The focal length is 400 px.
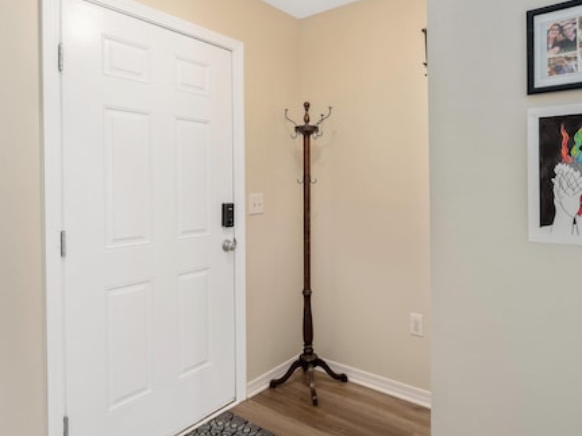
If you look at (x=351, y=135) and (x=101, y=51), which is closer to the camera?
(x=101, y=51)

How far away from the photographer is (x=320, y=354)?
2761 millimetres

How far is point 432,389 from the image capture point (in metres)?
1.25

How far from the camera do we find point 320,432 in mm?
2063

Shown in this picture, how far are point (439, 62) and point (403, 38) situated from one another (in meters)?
1.24

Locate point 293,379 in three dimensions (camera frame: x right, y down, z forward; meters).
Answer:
(0.02, 1.04, 2.62)

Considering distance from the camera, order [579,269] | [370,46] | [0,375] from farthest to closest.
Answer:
[370,46] → [0,375] → [579,269]

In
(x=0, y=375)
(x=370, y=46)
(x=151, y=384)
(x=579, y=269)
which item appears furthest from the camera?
(x=370, y=46)

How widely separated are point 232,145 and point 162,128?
1.47 feet

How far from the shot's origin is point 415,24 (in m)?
2.17

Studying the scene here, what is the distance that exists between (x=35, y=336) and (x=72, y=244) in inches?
14.3

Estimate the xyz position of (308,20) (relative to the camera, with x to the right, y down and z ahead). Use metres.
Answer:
(0.12, -1.34, 2.63)

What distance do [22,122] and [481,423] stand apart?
185cm

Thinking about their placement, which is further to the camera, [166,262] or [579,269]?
[166,262]

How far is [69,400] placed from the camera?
5.54 feet

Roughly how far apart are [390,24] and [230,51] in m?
0.96

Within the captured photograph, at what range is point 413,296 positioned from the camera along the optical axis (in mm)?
2310

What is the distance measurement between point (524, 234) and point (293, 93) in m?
1.94

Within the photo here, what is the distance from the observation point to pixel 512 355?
43.0 inches

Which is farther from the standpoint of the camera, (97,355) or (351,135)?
(351,135)

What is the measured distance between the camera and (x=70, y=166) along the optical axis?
5.39ft

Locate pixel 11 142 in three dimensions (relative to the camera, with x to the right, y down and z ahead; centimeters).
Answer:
(-102, -28, 149)

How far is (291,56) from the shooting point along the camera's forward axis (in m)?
2.62
